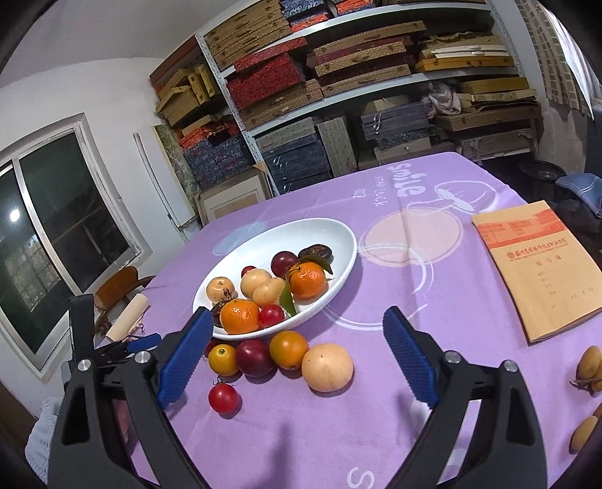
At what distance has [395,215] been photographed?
37.6 centimetres

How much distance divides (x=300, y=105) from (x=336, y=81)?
260 millimetres

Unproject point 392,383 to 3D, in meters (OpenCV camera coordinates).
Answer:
(0.079, 0.112, 0.155)

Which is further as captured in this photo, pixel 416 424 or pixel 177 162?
pixel 177 162

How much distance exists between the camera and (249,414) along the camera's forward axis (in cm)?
17.6

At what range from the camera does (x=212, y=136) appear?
5.084 ft

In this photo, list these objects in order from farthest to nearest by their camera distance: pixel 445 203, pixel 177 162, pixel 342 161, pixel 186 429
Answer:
1. pixel 177 162
2. pixel 342 161
3. pixel 445 203
4. pixel 186 429

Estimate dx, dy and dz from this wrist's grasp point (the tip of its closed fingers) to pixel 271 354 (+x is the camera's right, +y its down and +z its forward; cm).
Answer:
(-2.6, 6.6, 7.6)

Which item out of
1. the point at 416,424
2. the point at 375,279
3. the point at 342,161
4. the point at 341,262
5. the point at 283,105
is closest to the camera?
the point at 416,424

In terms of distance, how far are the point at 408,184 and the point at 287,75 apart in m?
1.002

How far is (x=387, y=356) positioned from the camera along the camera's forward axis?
7.05 inches

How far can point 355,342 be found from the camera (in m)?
0.208

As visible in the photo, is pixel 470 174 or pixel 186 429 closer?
pixel 186 429

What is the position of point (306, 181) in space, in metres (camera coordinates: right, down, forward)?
(0.061, -0.432, 1.454)

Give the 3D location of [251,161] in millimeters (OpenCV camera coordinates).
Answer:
(-322, -602, 1507)

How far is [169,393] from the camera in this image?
0.201 feet

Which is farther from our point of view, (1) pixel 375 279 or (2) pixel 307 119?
(2) pixel 307 119

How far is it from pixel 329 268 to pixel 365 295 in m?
0.056

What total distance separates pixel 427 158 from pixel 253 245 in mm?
540

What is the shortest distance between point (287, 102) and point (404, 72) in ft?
2.290

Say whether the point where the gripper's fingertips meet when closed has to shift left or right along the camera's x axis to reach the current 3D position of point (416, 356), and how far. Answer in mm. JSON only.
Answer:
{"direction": "right", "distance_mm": 45}

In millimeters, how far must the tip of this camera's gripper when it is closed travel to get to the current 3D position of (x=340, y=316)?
131

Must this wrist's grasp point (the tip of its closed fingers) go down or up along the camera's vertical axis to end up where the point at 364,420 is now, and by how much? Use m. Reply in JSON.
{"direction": "down", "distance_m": 0.098}

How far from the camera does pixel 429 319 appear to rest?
189mm

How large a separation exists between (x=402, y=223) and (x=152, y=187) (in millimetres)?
1636

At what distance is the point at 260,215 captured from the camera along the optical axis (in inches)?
26.90

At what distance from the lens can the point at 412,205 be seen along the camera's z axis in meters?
0.380
